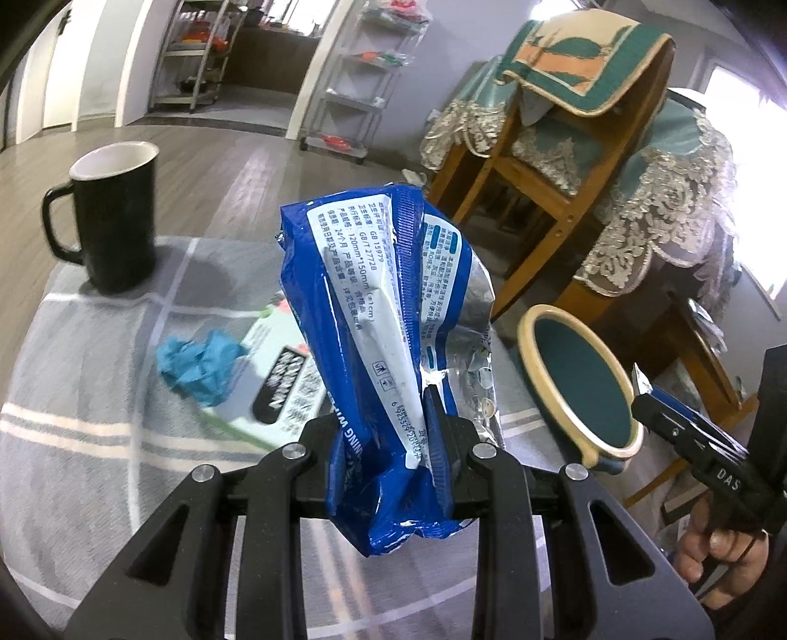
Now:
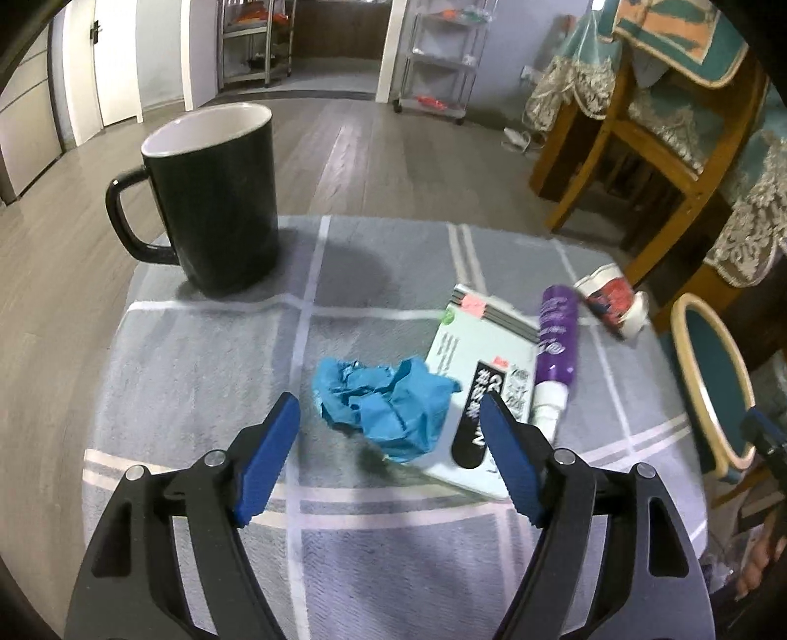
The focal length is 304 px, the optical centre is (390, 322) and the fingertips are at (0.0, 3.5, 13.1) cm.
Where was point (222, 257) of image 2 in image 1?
[113, 261]
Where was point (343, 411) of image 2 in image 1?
[167, 364]
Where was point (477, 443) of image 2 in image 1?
[273, 406]
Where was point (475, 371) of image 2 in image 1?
[280, 353]
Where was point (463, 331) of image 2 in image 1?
[276, 323]
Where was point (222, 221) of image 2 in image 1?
[115, 234]
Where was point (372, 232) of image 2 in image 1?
[229, 252]
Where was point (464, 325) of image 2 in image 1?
[278, 319]
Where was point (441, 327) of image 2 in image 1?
[259, 320]
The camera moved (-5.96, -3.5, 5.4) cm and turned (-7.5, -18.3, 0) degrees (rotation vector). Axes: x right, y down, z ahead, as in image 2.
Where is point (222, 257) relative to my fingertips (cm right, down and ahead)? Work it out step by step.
In image 1: (113, 261)
Lens distortion: too large to triangulate
Depth: about 16.5 cm
Right of the camera: about -10.4 cm
Down from the camera: about -4.1 cm
Offset = (right, down, depth) - fingertips = (-10.4, -4.1, 16.5) - (0.0, 3.5, 13.1) = (-10.4, -7.6, 3.4) cm
Would the fingertips close on that exact spot? no
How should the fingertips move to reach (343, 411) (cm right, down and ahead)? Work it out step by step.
In image 1: (167, 364)
Lens distortion: too large to triangulate
Depth: about 13.5 cm
Right of the camera: about -2.2 cm
Down from the camera: about 4.1 cm
Offset = (right, down, depth) - fingertips = (-2.2, 4.1, 13.5) - (0.0, 3.5, 13.1) = (-2.2, 0.6, 0.4) cm
Would the fingertips close on that exact spot? maybe
